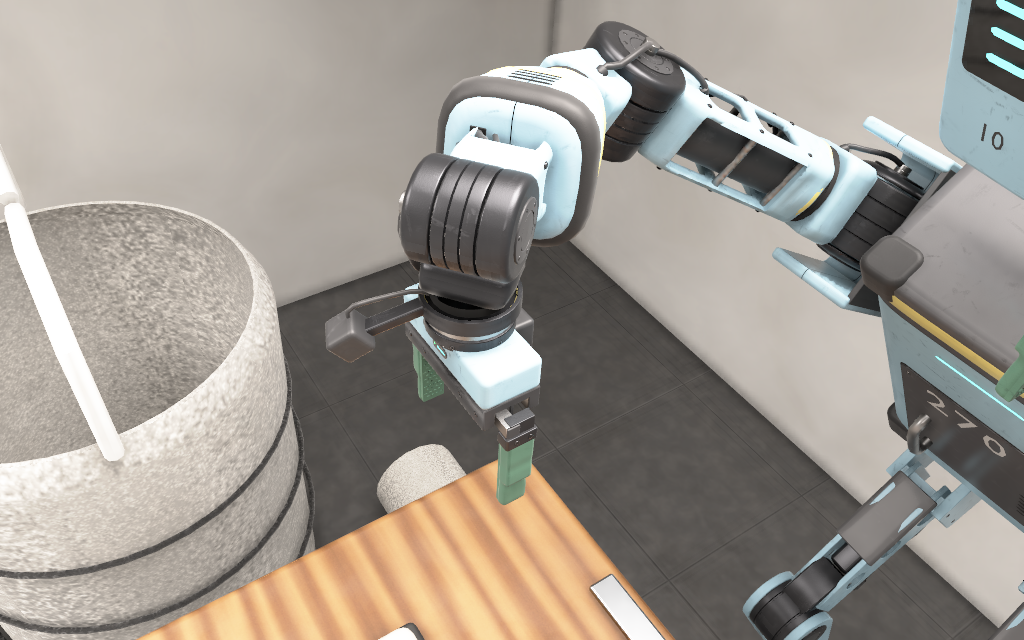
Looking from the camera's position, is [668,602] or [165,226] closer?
[165,226]

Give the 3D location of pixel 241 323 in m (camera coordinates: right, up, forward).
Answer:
(-0.499, -0.006, 1.545)

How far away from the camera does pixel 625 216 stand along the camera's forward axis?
227.6 cm

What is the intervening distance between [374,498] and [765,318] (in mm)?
984

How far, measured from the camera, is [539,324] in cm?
229.0

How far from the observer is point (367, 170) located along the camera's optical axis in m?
2.189

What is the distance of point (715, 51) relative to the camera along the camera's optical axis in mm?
1787

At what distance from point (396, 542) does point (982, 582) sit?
1.374 m

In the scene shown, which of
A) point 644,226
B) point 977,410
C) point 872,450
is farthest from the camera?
point 644,226

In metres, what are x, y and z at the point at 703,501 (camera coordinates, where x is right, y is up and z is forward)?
(0.431, -0.409, 1.887)

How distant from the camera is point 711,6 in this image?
5.748 ft

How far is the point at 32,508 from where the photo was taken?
1.045 meters

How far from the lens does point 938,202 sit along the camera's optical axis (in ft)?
2.447

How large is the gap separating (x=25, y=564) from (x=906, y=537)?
1.217 meters

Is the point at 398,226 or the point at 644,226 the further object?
the point at 644,226

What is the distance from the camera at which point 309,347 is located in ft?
7.186

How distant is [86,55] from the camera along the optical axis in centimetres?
164.3

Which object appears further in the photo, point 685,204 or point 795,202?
point 685,204

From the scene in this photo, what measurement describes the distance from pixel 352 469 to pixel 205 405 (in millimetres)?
820

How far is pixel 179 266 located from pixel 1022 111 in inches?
52.87

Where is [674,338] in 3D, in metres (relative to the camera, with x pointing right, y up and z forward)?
(0.441, -0.050, 2.271)

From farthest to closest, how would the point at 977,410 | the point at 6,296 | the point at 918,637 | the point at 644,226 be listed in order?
the point at 644,226
the point at 918,637
the point at 6,296
the point at 977,410

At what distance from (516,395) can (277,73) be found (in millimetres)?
1551
